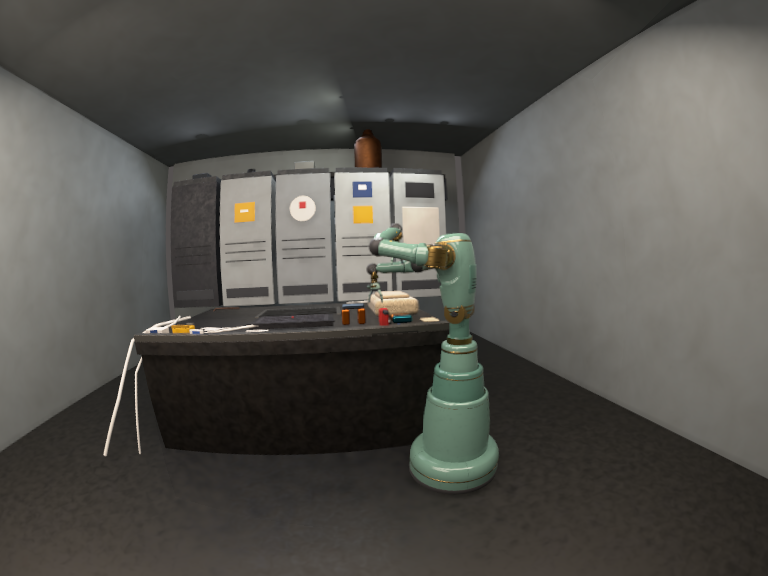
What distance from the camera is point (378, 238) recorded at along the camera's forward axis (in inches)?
53.30

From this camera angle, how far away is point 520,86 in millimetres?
2301

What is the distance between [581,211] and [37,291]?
4.72 metres

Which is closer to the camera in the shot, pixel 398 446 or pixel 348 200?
pixel 398 446

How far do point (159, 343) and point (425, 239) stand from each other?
260.4 cm

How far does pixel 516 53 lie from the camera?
1.80 m

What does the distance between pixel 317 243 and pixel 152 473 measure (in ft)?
8.09

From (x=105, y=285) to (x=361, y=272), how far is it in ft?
9.63

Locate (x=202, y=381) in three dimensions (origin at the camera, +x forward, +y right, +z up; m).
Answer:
(1.500, -1.039, -0.535)

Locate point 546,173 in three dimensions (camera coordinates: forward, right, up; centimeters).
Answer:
(262.2, 161.1, 113.5)

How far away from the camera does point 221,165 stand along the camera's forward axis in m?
3.86

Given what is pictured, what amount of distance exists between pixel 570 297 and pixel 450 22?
8.059ft

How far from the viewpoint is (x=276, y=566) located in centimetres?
79.7

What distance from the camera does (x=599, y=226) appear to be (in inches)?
80.14

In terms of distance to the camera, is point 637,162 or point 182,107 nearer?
point 637,162

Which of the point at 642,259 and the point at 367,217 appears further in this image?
the point at 367,217

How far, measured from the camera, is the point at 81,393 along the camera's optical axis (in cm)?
182.5

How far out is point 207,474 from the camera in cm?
131.8

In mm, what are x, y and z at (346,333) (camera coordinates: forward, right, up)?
(1601, -197, -239)

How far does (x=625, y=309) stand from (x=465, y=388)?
155.9 cm

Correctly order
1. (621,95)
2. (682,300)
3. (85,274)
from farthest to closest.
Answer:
(85,274), (621,95), (682,300)

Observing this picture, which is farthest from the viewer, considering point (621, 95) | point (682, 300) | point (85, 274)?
point (85, 274)

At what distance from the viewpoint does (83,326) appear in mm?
2011
